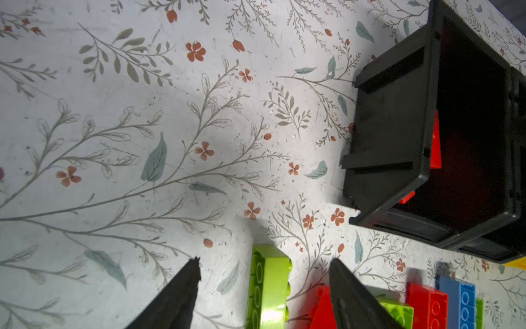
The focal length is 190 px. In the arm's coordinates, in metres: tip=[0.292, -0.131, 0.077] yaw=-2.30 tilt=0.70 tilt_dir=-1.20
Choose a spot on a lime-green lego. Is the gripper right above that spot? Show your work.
Lime-green lego: pixel (269, 285)
Going straight down, the gripper lands at: (236, 239)
Error right in the picture ~ 0.016 m
Error up in the picture ~ -0.022 m
Picture right, in the arm's axes = (cos(yaw), sin(yaw)) = (cos(-2.30), sin(-2.30)) = (-0.666, -0.746)
Picture up, in the arm's axes = (-sin(yaw), cos(yaw)) = (0.746, -0.666)
Move = error right * picture right + error up * picture up = 0.016 * (-0.666, -0.746) + (-0.022) * (0.746, -0.666) = (-0.027, 0.003) m
New position = tip + move = (0.292, -0.131) + (-0.027, 0.003) = (0.265, -0.128) m
Distance to move = sqrt((-0.027)**2 + 0.003**2) = 0.027 m
Lined up (within 0.02 m)? 0.027 >= 0.02, so no
